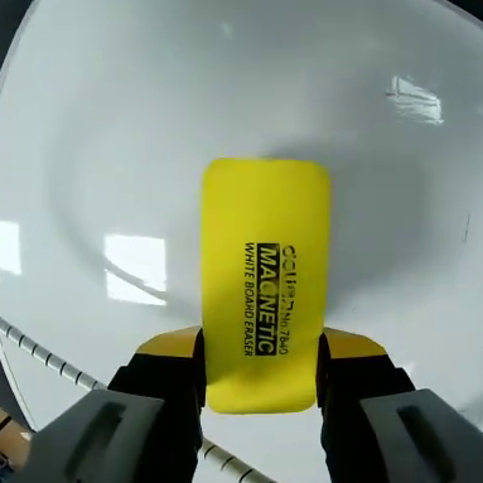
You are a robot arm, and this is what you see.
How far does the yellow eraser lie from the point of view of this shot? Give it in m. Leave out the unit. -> 0.089
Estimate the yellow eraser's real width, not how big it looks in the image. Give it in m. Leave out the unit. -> 0.043
